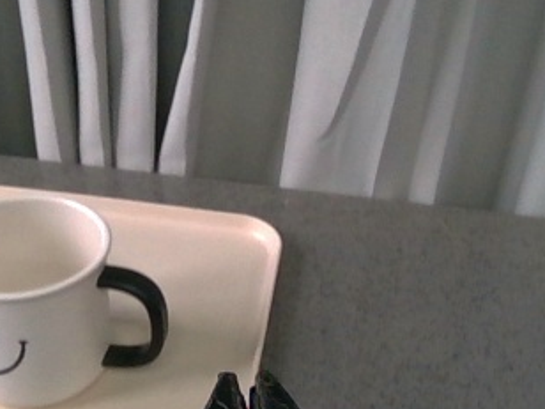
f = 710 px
The z-distance from the camera to point (x=360, y=367) is 42.8 cm.
The distance between the lens and point (x=459, y=130) is 55.9 cm.
The distance between the lens and point (x=315, y=34) is 51.7 cm.
The distance between the camera and point (x=250, y=236) comes out to 53.2 cm.
In this image, the depth of point (x=381, y=317) is roughly 46.9 cm.
Measured from the camera, point (x=462, y=261) is 53.2 cm away.
